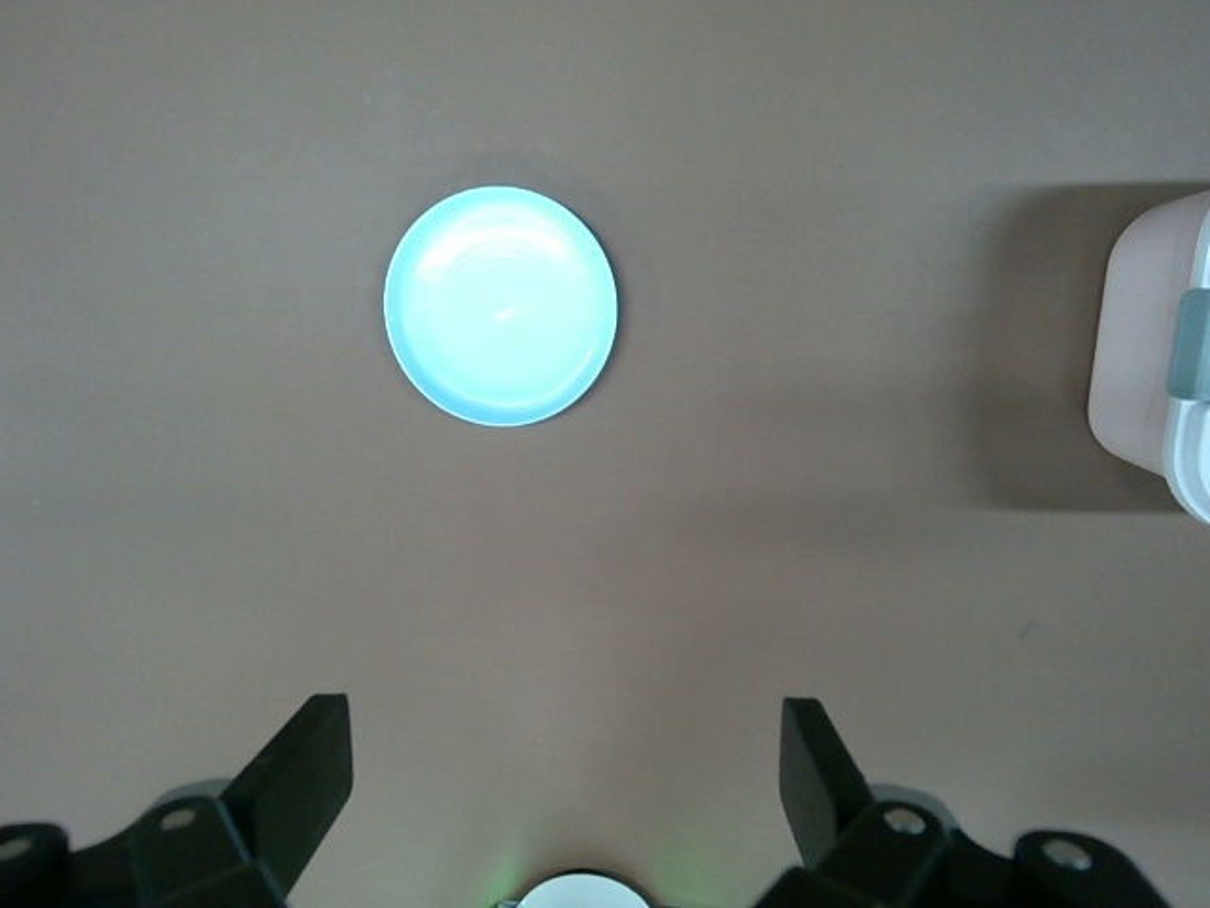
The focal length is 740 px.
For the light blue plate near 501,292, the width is 185 millimeters.
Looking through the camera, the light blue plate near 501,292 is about 587 millimeters away.
